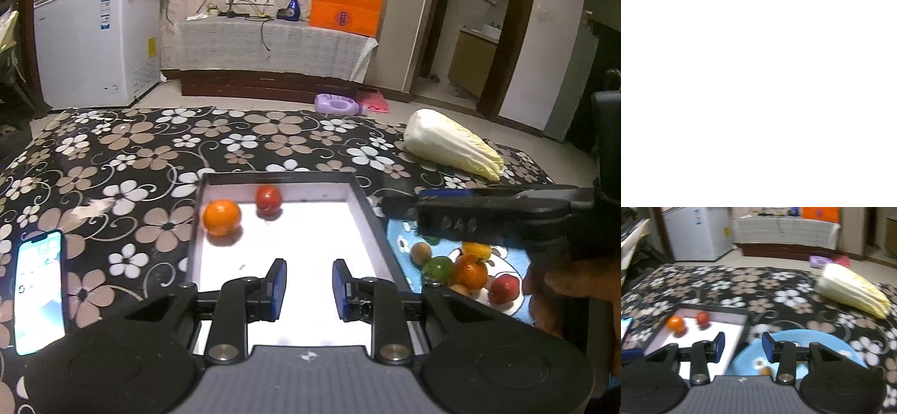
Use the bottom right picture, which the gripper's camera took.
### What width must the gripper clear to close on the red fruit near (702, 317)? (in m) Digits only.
0.028

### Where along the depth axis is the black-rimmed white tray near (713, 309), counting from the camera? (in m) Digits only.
0.300

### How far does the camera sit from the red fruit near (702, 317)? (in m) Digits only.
0.292

